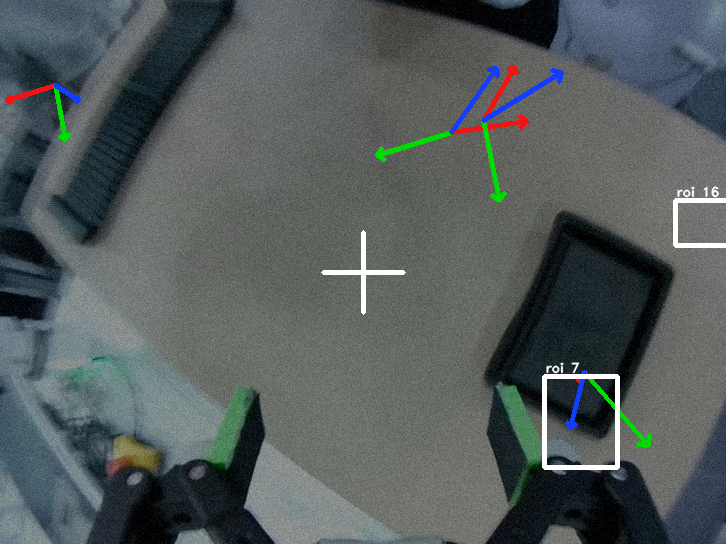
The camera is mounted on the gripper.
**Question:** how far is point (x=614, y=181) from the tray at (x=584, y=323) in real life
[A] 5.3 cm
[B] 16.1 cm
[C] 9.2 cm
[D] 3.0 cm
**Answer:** B

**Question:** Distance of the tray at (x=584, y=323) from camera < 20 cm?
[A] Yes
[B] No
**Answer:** B

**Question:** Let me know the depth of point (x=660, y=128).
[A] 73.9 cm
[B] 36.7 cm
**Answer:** B

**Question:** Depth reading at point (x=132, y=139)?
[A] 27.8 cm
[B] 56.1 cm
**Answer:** B

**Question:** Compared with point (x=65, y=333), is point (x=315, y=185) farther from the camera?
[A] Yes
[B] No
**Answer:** B

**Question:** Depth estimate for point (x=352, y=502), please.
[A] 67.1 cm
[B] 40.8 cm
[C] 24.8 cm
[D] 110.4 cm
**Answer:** B

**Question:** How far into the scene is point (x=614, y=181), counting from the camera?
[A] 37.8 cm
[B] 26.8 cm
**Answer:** A

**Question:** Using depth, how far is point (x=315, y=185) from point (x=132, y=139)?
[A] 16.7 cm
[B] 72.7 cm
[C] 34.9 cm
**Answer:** C

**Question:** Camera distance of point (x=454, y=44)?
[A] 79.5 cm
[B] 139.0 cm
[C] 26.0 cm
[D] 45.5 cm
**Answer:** D

